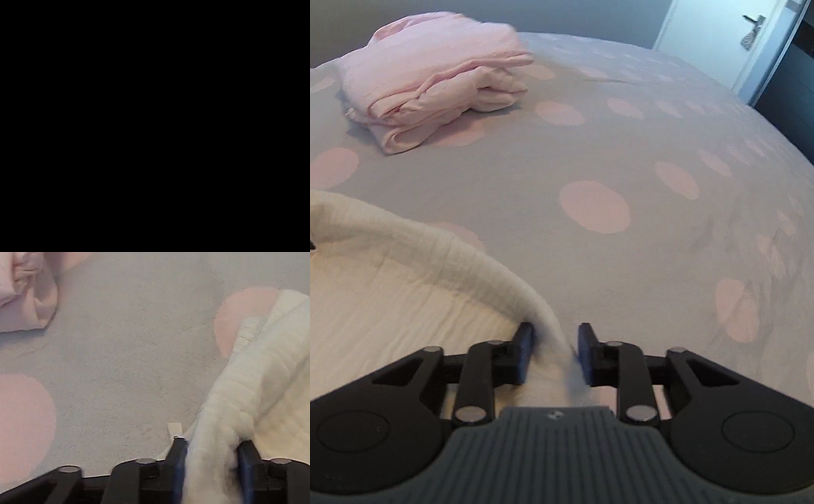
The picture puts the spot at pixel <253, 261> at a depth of 25.5 cm.
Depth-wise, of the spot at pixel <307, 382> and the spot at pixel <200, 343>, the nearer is the spot at pixel <307, 382>.
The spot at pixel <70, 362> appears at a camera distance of 22.2 cm.
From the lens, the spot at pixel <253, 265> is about 25.4 cm away.
